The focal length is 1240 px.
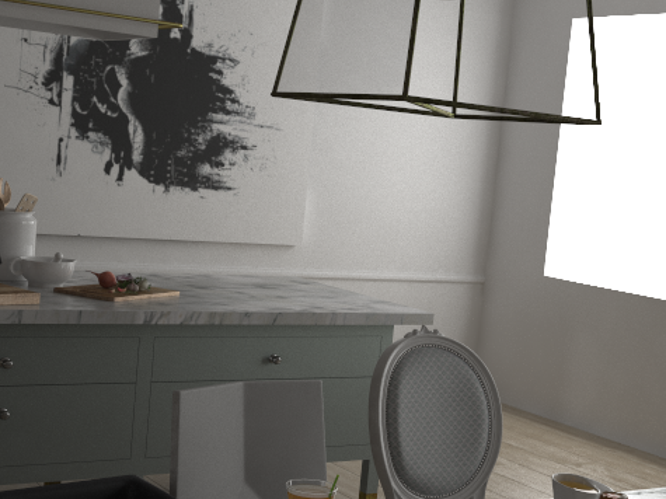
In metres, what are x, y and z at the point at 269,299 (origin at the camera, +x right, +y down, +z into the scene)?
(-0.20, 0.16, 3.90)

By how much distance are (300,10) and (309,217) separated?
4.31 meters

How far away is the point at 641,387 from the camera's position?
18.3 feet

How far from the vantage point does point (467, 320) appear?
651 centimetres

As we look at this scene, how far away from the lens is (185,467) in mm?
2289

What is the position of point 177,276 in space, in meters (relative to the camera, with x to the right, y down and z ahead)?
(-0.53, 0.09, 4.29)

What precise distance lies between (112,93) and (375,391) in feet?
9.77

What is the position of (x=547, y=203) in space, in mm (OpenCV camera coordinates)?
(1064, -225, 6151)

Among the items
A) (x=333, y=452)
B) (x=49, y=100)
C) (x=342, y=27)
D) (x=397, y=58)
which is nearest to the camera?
(x=397, y=58)

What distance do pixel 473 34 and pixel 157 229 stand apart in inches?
77.4

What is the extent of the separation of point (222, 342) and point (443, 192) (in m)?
2.89

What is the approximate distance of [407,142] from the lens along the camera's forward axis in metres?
6.17

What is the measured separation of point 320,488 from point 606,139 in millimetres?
4974

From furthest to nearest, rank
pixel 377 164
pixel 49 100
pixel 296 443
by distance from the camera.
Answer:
1. pixel 377 164
2. pixel 49 100
3. pixel 296 443

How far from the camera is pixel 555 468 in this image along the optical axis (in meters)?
5.03

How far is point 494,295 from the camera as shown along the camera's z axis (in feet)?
21.2

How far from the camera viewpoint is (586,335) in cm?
588

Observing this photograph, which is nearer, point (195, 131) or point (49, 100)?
point (49, 100)

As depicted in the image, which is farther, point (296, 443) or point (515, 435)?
point (515, 435)

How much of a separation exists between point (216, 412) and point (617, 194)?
14.2 ft

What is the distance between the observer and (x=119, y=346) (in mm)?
3470

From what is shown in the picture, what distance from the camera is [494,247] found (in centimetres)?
648

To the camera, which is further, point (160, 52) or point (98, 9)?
point (160, 52)
